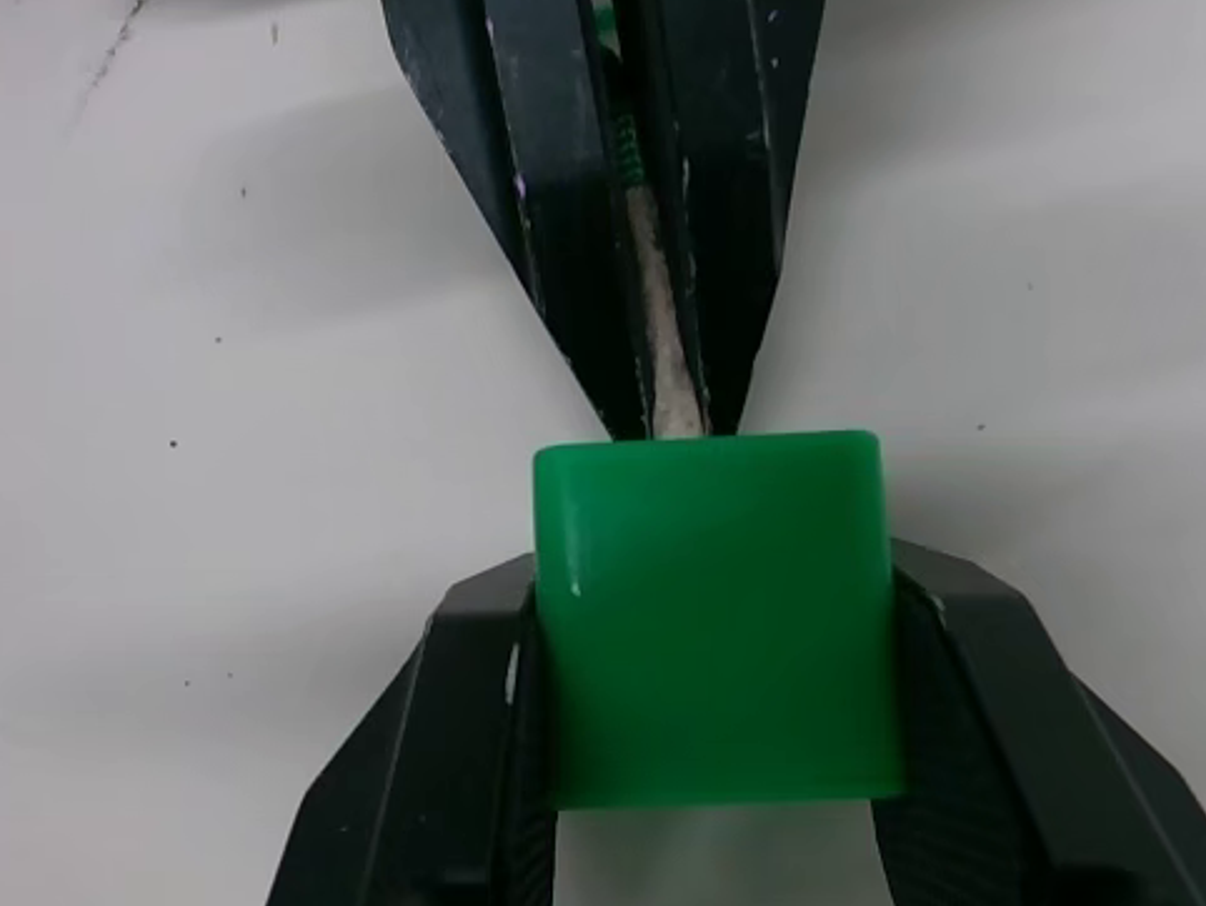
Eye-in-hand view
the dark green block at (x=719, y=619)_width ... 3 cm
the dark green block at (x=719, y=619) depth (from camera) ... 8 cm
